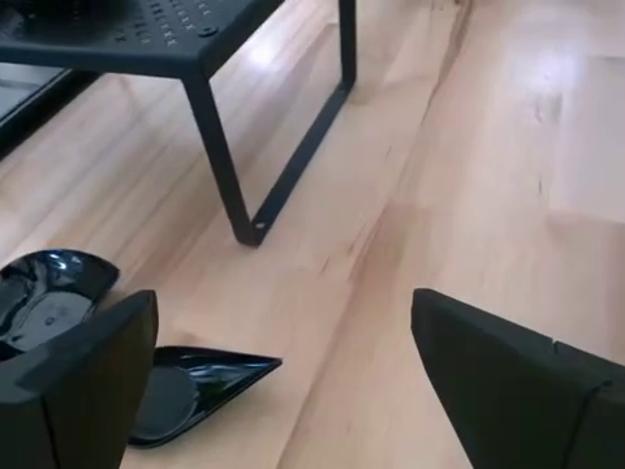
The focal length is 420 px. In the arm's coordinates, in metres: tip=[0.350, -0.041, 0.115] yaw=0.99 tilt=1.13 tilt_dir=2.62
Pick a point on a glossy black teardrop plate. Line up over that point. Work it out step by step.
Glossy black teardrop plate: at (199, 377)
Where the gripper would land: (308, 464)
Offset right in the picture ≈ -0.053 m
Offset up in the picture ≈ 0.041 m
Picture right, in the arm's axes = (cos(yaw), sin(yaw)) = (cos(0.99), sin(0.99)) = (0.549, 0.836)
Picture up, in the arm's axes = (-sin(yaw), cos(yaw)) = (-0.836, 0.549)
Move = offset right × picture right + offset up × picture up = -0.053 × (0.549, 0.836) + 0.041 × (-0.836, 0.549) = (-0.063, -0.022) m
Goal = tip + move = (0.350, -0.041) + (-0.063, -0.022) = (0.287, -0.063) m
Length of the move = √((-0.063)² + (-0.022)²) = 0.067 m
Lined up to begin with (within 0.02 m)? 0.067 ≥ 0.02, so no
